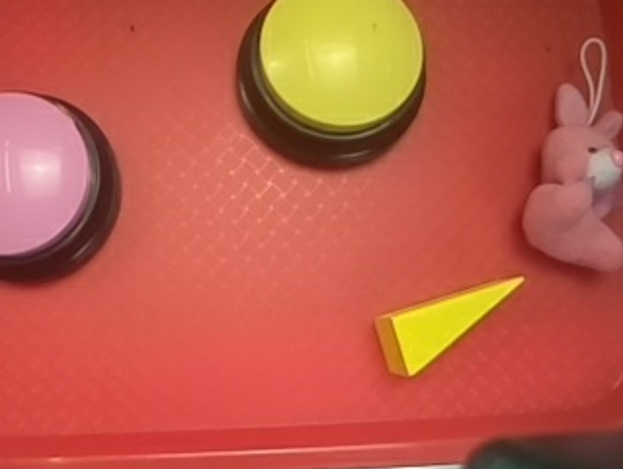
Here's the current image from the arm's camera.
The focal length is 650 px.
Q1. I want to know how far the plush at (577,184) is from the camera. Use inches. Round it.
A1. 12 inches

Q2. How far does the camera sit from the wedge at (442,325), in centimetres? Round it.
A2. 28 centimetres

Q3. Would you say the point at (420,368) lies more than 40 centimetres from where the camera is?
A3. No

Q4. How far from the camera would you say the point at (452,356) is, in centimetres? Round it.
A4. 31 centimetres

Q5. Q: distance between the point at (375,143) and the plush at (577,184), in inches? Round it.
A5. 3 inches

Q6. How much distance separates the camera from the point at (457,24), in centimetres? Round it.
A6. 34 centimetres

